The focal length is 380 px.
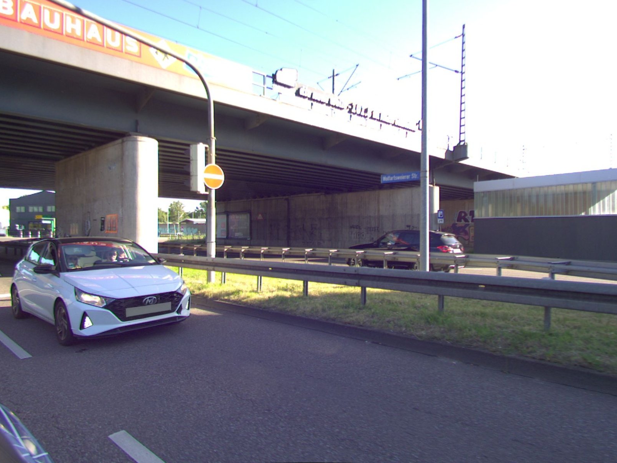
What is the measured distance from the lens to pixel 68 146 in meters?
16.7

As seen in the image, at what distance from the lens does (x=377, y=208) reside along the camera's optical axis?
29.7 meters

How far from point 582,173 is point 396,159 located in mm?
10561

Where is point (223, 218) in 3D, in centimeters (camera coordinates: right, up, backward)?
(-938, 144, -4248)

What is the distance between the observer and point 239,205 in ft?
134

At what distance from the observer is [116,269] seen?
6304mm

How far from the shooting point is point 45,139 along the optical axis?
1631 centimetres

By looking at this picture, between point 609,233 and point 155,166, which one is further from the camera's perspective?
point 609,233

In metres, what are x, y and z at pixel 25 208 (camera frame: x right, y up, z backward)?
(-54.61, 4.27, -75.09)

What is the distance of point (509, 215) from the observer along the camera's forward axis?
2404cm

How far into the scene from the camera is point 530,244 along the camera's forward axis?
76.2 ft

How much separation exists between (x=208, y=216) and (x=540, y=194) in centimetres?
3310

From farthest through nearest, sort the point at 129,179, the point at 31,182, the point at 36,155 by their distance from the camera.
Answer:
the point at 31,182
the point at 36,155
the point at 129,179

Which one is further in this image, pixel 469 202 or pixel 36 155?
pixel 469 202

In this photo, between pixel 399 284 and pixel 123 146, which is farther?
pixel 123 146

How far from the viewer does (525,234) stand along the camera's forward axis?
23409mm

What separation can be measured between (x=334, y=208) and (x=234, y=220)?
1333cm

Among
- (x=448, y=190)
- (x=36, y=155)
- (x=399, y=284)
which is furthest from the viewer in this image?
(x=448, y=190)

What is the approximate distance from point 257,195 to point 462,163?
1868cm

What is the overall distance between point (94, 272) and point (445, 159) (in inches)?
938

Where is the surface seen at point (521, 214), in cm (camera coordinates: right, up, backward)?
(1318, 102, -2357)

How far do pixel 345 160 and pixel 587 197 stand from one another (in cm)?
1372

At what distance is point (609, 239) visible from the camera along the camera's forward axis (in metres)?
20.7
